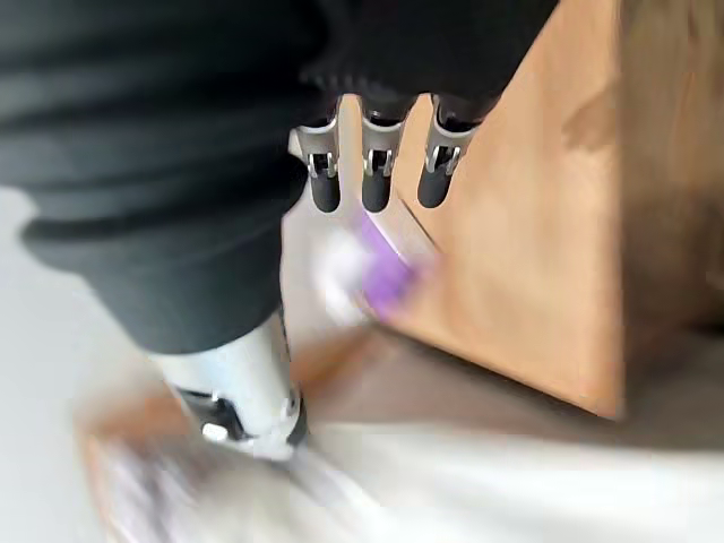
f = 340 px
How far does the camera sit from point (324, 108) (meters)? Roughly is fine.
Approximately 0.06 meters.
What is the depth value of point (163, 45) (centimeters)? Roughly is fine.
I'd say 4 centimeters.
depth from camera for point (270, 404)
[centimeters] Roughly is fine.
It's about 14 centimeters away.
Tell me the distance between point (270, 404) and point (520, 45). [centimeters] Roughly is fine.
14 centimeters or so.
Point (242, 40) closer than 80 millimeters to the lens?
Yes.
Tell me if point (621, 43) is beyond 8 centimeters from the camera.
Yes.
